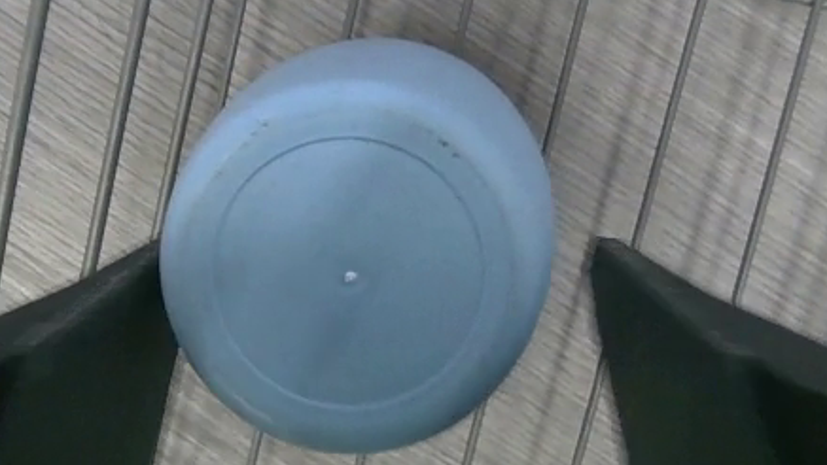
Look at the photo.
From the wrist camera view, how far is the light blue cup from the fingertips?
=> Distance is 5.2 cm.
